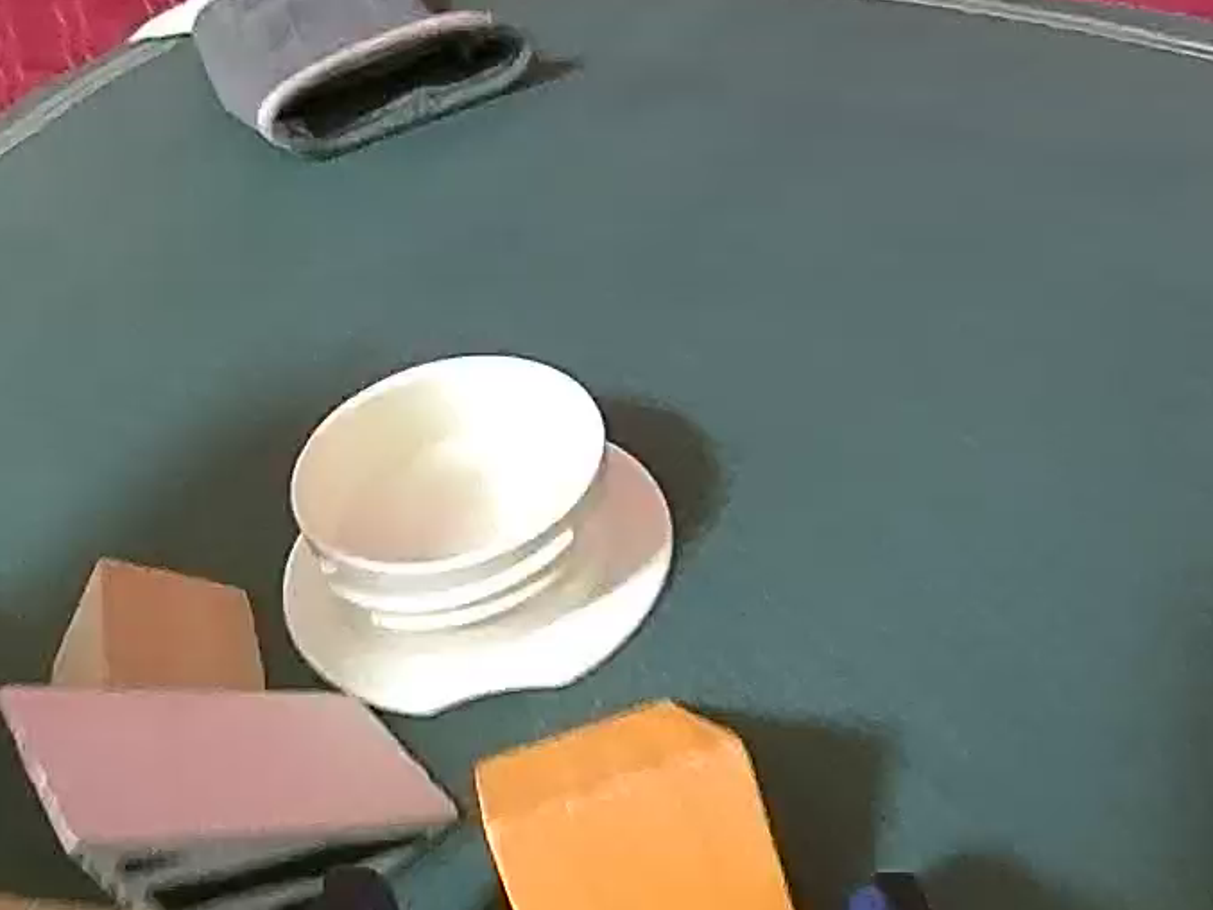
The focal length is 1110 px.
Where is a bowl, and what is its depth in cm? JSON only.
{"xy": [438, 488], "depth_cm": 16.4}
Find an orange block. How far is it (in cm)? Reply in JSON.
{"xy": [628, 828], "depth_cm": 11.6}
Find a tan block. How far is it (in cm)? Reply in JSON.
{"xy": [140, 626], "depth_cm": 15.5}
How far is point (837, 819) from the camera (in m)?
0.143
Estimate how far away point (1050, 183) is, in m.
0.252
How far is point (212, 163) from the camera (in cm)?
31.8
